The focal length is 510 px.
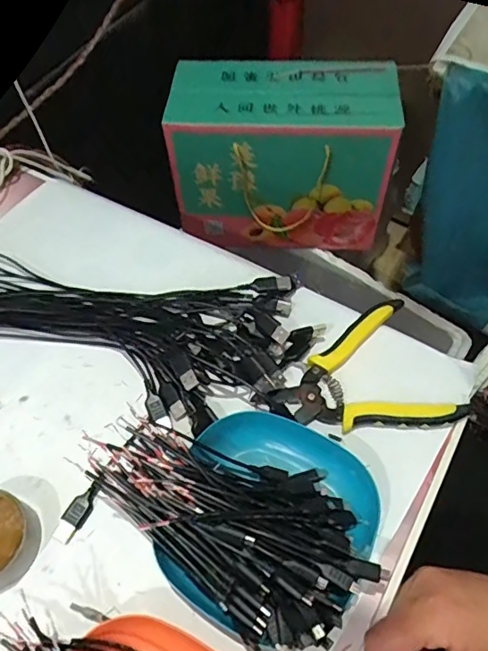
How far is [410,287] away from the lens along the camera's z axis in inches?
34.55

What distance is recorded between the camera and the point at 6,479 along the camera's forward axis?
1.322 ft

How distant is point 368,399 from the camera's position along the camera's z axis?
413 mm

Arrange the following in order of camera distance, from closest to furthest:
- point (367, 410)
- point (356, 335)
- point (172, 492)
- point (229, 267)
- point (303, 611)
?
point (303, 611)
point (172, 492)
point (367, 410)
point (356, 335)
point (229, 267)

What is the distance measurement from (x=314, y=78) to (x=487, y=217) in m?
0.331

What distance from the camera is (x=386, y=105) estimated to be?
2.233 ft

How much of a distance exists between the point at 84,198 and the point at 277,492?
0.385 m

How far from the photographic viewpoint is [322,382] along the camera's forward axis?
42.9 cm

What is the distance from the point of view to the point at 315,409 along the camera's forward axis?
16.51 inches

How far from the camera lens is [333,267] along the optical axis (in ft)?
2.836

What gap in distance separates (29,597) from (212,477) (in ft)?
0.505

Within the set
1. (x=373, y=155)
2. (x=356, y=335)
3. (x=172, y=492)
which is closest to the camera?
(x=172, y=492)

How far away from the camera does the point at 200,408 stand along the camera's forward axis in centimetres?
41.2

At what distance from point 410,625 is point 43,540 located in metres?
0.259

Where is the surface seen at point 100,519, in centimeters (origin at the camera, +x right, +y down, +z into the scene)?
(-10.7, 14.5, 38.3)

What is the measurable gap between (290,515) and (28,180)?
47.2cm

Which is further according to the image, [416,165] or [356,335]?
[416,165]

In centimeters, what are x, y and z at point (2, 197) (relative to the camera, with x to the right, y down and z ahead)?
(-27.2, -14.4, 57.6)

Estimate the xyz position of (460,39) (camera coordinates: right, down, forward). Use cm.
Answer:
(26.4, -34.7, 62.2)

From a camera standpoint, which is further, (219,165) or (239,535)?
(219,165)

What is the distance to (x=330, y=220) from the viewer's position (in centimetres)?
80.5

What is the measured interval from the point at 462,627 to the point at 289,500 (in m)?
0.126

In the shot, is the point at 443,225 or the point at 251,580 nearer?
the point at 251,580
